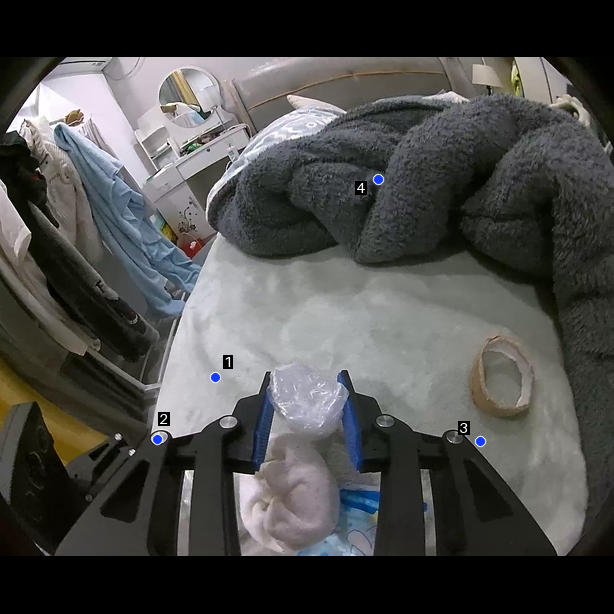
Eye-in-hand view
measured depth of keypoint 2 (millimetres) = 61
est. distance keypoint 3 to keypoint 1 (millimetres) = 222
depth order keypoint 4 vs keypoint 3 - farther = keypoint 4
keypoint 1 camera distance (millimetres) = 206
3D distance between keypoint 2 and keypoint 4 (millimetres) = 266
